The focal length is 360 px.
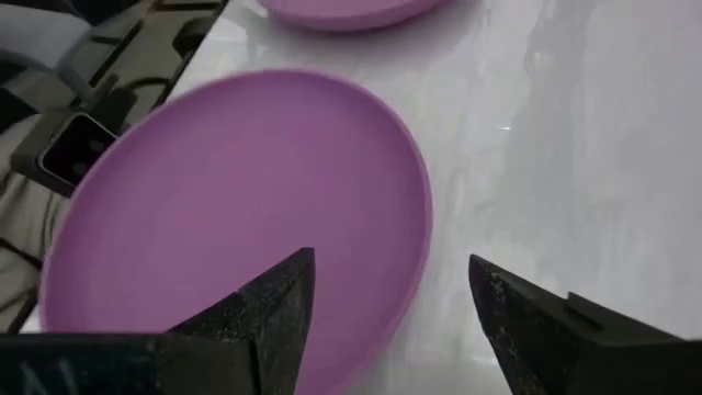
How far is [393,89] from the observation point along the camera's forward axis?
0.767ft

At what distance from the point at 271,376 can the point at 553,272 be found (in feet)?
0.46

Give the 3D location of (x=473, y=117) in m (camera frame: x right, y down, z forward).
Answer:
(0.071, -0.048, 0.209)

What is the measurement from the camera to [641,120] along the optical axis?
186mm

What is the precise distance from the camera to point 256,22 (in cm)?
30.4

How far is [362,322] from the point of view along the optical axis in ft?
0.52

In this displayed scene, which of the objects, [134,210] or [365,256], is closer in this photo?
[365,256]

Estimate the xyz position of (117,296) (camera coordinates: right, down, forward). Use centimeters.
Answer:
(-12.6, 5.2, 18.9)

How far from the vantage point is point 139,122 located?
227mm

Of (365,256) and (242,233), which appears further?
(242,233)

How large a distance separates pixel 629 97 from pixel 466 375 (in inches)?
6.82

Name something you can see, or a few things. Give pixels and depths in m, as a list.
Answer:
- plate (242, 209): 0.211 m

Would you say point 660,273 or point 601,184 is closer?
point 660,273

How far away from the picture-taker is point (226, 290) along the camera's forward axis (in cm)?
18.8

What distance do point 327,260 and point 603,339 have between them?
13.8 centimetres

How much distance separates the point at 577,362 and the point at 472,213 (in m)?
0.12

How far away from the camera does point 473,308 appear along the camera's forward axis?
6.31 inches

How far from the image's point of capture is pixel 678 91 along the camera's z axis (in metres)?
0.19
